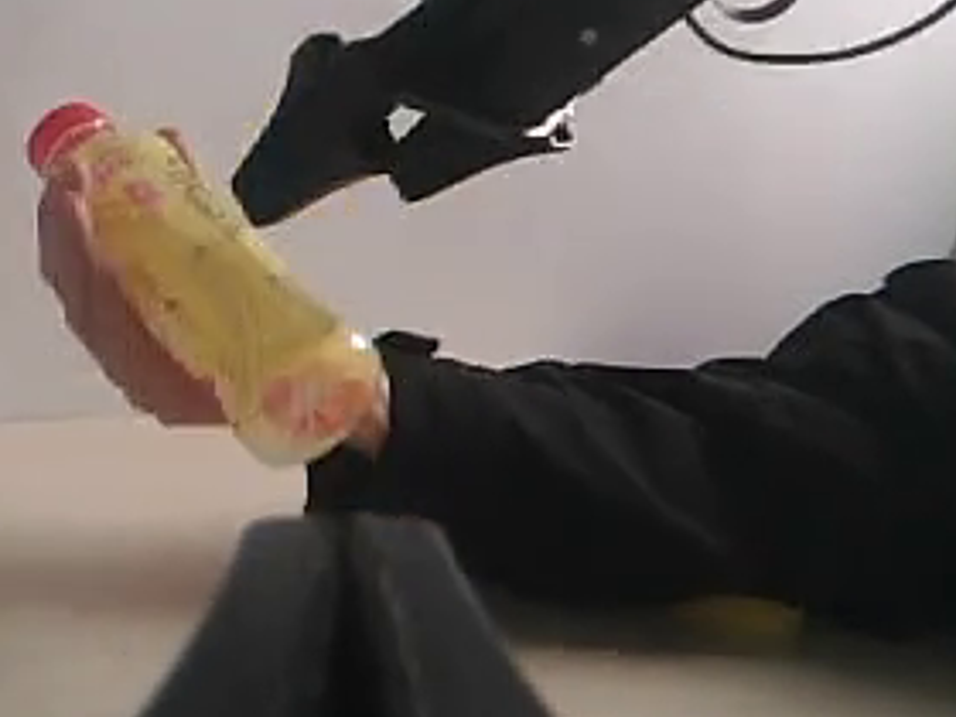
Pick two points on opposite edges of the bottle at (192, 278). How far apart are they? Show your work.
Actual span: about 4.8 cm
Edges: (146, 322), (248, 227)
Apparent span = sqrt((248 - 146)^2 + (322 - 227)^2) = 139 px
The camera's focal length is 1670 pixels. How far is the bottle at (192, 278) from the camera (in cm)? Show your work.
Distance from the camera = focal length * actual span / apparent span = 1670 * 4.8 / 139 = 57.7 cm
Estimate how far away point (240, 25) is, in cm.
87.2
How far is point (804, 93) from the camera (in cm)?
117.1
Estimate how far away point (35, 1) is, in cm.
79.5
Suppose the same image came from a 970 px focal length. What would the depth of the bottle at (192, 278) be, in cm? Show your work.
Distance from the camera = focal length * actual span / apparent span = 970 * 4.8 / 139 = 33.5 cm
